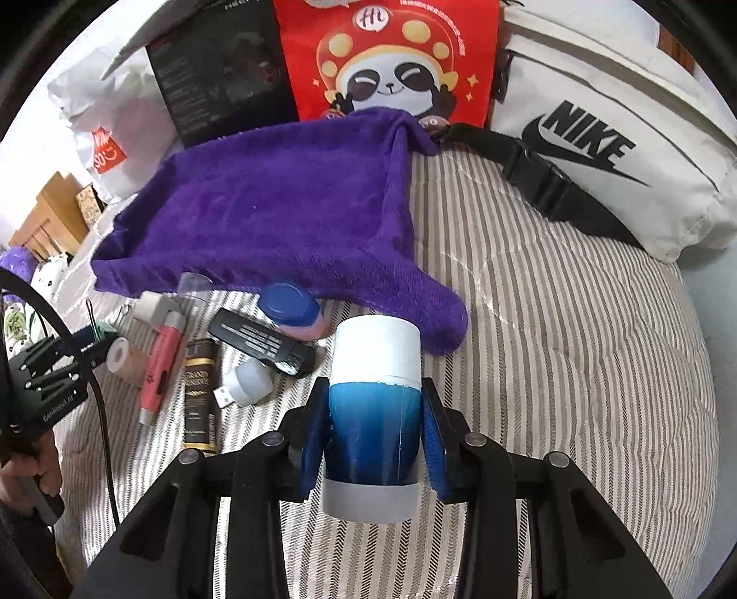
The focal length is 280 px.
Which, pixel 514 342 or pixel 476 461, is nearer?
pixel 476 461

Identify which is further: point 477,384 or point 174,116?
point 174,116

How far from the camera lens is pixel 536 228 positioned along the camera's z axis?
206 millimetres

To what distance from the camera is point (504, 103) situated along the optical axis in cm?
22.4

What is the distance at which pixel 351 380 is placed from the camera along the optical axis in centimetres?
9.7

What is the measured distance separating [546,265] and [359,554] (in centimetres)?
22.6

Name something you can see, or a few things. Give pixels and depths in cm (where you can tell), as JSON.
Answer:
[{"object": "black box", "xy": [263, 343], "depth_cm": 15.9}, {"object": "white Nike bag", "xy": [613, 138]}, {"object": "dark bar", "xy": [201, 392], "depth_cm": 14.7}, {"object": "white USB adapter", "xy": [247, 383], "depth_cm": 13.9}, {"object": "blue-capped pink bottle", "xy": [293, 307], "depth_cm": 14.3}]

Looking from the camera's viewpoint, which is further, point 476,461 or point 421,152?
point 421,152

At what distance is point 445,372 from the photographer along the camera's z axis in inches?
6.00

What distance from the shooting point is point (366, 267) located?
15.1cm

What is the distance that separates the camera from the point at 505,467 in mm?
63

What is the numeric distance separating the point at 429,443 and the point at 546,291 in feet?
0.487

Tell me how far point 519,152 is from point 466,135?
7.2 cm

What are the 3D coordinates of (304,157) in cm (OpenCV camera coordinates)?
(-7.7, -17.2, 27.2)

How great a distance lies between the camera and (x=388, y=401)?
9.2 cm

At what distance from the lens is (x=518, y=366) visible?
15.0cm

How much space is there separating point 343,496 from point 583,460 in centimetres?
13.9

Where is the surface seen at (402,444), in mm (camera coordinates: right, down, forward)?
(10, 45, 89)
